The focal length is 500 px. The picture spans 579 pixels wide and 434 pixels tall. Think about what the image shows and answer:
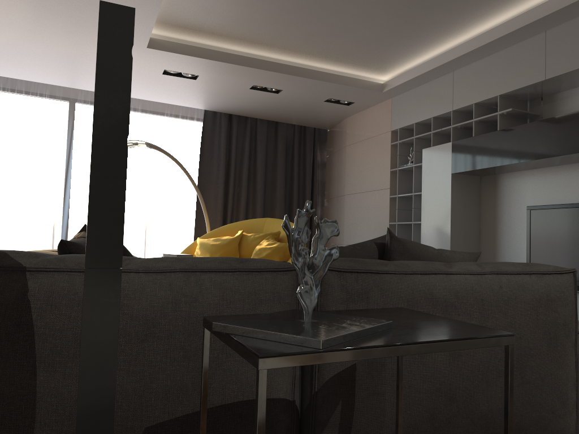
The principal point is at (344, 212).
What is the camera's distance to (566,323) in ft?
6.08

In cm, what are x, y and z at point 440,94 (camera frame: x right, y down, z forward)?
(101, -123, 520)

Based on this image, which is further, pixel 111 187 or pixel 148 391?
pixel 148 391

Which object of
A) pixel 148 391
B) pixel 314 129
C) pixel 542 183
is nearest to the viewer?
pixel 148 391

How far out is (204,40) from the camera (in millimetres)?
4912

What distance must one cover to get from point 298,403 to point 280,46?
13.5ft

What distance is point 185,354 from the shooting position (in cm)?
141

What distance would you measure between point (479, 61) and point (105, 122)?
4.23m

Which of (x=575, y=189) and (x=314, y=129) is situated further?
(x=314, y=129)

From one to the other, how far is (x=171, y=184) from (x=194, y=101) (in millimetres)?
1332

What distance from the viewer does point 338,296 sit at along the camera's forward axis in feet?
5.21

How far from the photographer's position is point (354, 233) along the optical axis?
671 centimetres

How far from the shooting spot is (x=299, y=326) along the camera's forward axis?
40.7 inches

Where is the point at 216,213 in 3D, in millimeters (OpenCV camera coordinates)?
(-1800, 18, 6999)

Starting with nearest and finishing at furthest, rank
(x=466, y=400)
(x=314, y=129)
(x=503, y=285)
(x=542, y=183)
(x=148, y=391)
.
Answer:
(x=148, y=391) < (x=466, y=400) < (x=503, y=285) < (x=542, y=183) < (x=314, y=129)

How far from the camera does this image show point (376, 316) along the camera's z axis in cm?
132

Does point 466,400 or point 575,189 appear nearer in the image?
point 466,400

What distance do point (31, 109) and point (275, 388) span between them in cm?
617

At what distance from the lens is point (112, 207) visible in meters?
1.08

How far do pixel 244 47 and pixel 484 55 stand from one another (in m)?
2.37

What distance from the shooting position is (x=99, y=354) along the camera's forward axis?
1054 mm

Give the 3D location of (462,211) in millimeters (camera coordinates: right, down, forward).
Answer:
(1192, -10, 5024)

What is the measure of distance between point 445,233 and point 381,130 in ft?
5.93
